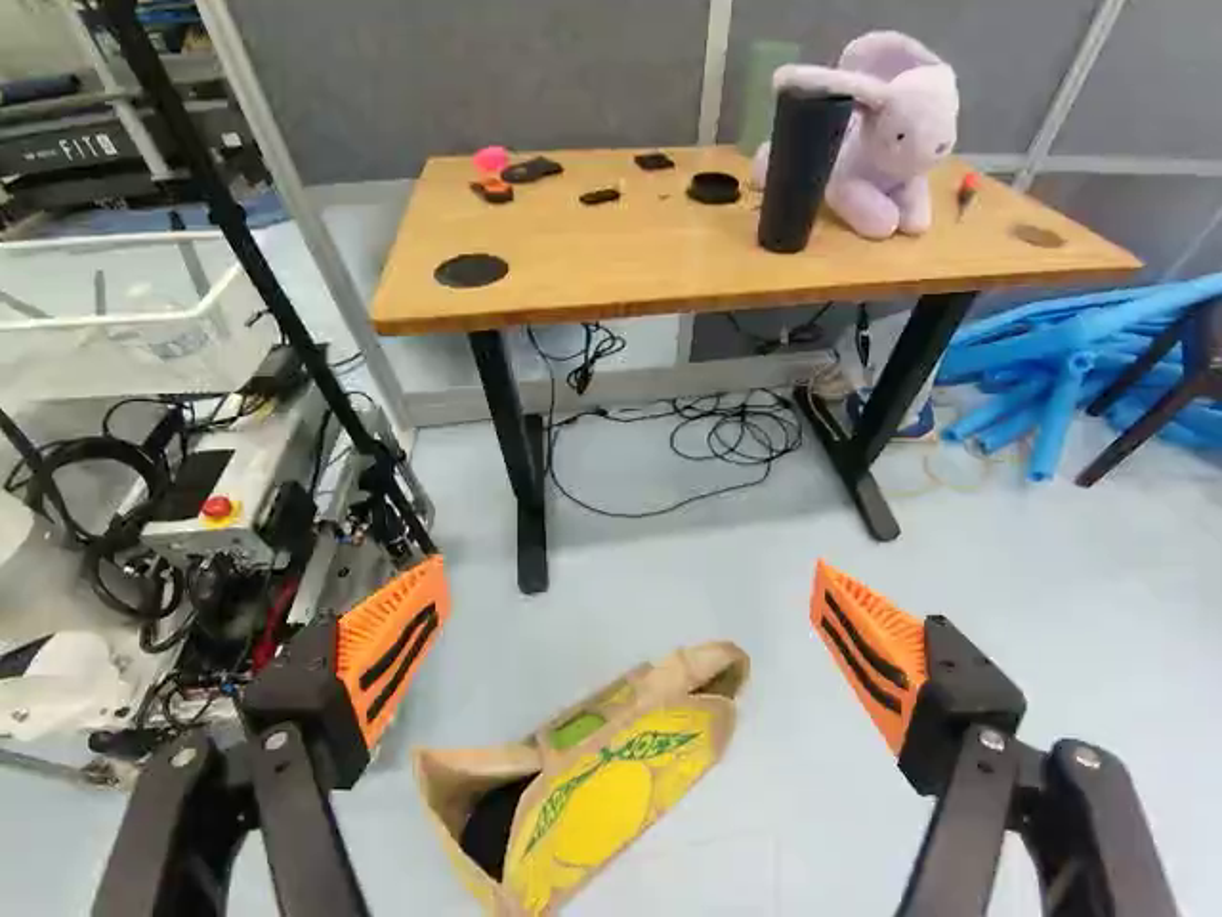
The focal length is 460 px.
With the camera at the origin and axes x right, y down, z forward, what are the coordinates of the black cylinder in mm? [206, -400, 509]
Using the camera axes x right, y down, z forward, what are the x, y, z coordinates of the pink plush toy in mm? [348, -441, 574]
